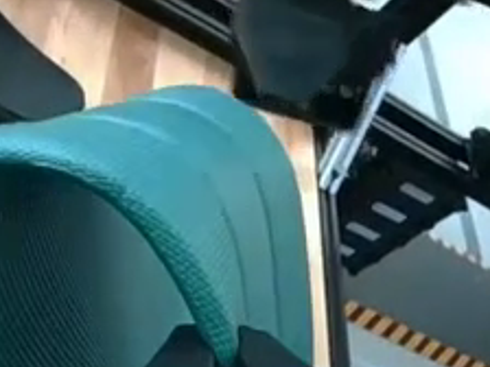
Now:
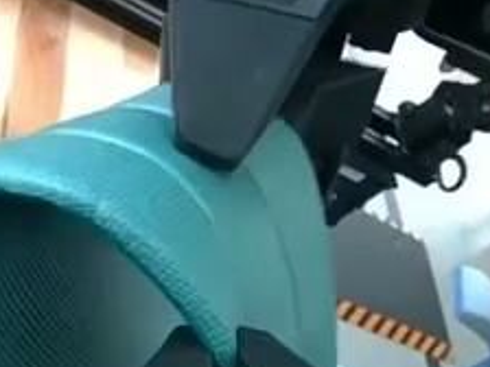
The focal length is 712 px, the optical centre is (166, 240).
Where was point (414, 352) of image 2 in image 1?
out of view
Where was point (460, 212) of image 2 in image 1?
out of view
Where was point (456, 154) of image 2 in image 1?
out of view
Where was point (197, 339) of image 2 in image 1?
on the gripper
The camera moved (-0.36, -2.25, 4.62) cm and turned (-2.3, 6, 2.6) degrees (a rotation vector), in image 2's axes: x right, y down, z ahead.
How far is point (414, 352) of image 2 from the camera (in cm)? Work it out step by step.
Same point in image 1: out of view, so can't triangulate
Depth ~ 224.7 cm
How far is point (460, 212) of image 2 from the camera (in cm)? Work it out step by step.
Same point in image 1: out of view, so can't triangulate
Depth ~ 291.6 cm
